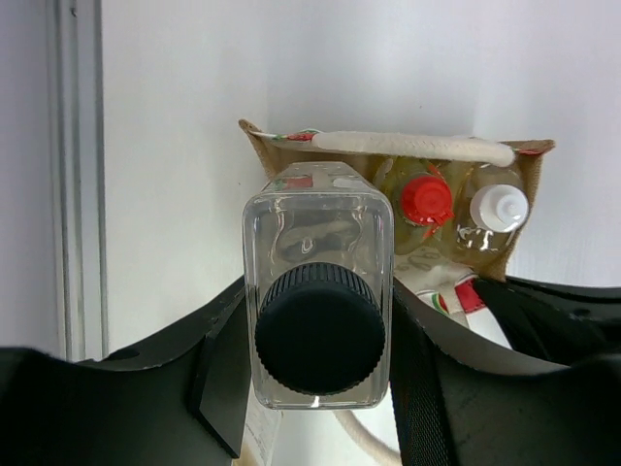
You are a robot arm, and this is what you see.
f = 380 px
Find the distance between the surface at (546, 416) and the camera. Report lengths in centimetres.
around 4.5 cm
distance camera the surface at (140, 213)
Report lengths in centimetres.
around 43.6 cm
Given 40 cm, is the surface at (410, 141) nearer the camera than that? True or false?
true
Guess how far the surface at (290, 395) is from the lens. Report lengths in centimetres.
around 12.2 cm
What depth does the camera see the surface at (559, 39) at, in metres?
around 0.391 m
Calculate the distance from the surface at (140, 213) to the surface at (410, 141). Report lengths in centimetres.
around 35.8 cm
